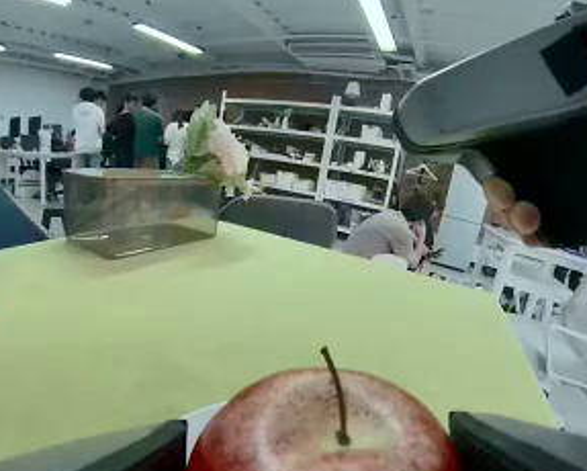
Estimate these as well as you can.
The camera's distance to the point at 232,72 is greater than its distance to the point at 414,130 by four thousand nine hundred thirty-nine millimetres.
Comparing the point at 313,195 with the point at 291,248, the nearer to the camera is the point at 291,248.
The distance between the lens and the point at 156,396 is one hundred fifty-nine millimetres.
